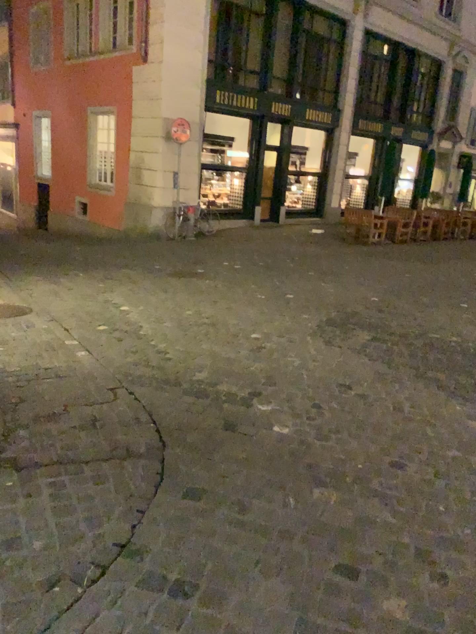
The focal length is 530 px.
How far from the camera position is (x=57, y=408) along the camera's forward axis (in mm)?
2910

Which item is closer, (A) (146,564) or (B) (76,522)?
(A) (146,564)

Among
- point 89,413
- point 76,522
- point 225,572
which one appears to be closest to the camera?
point 225,572

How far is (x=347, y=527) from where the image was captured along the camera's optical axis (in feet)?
6.84

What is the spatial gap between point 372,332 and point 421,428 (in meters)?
2.02

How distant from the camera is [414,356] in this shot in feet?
14.2

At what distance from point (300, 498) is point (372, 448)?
25.7 inches

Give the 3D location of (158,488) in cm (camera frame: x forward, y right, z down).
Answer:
(227, -34, 77)

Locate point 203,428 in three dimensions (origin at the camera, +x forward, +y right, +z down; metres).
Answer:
(2.85, -0.18, 0.64)

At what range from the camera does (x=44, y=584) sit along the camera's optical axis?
169 cm

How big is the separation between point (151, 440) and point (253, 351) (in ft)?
5.60

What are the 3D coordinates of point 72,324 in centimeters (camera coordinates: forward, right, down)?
(466, -146, 13)

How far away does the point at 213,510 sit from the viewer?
2139 millimetres

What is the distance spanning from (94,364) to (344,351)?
2005mm

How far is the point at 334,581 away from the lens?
1.79 meters

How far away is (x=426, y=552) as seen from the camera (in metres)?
1.98

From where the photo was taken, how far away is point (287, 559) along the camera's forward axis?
6.17 feet

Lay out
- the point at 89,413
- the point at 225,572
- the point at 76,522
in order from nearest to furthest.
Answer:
the point at 225,572 → the point at 76,522 → the point at 89,413

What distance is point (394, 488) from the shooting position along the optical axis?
7.84 feet

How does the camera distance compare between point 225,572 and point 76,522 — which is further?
point 76,522

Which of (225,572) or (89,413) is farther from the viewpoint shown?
(89,413)

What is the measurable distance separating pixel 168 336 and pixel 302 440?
2.02 m

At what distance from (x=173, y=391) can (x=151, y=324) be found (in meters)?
1.59
